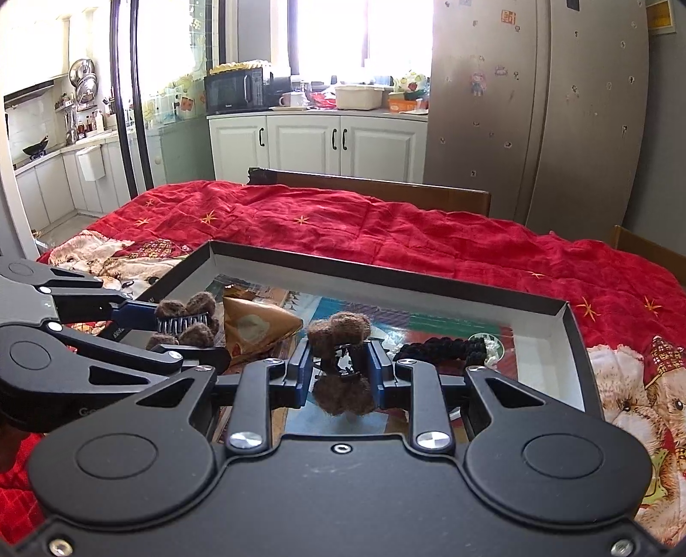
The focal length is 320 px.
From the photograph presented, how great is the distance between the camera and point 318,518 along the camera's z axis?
0.122 feet

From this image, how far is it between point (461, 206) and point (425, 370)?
1.457 feet

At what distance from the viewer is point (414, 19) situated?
4.705 ft

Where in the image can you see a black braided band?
(441, 347)

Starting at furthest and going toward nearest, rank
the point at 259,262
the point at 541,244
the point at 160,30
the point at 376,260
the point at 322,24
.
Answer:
the point at 322,24 > the point at 160,30 > the point at 541,244 > the point at 376,260 > the point at 259,262

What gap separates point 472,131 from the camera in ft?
3.37

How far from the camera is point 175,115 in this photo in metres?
1.71

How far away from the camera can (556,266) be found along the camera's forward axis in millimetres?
310

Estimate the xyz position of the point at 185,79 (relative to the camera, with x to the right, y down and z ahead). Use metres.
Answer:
(-1.003, -1.233, 1.618)

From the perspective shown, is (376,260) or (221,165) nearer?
(376,260)

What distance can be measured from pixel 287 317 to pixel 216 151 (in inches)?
78.36

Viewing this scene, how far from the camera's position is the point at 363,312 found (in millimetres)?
246

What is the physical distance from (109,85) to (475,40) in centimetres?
354.4

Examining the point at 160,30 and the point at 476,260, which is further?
the point at 160,30

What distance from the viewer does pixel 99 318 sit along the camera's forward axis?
15.5 cm

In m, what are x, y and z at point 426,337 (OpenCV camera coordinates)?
(0.062, 0.049, 0.221)

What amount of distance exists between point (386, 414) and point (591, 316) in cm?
22.6

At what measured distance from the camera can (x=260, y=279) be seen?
0.907 ft
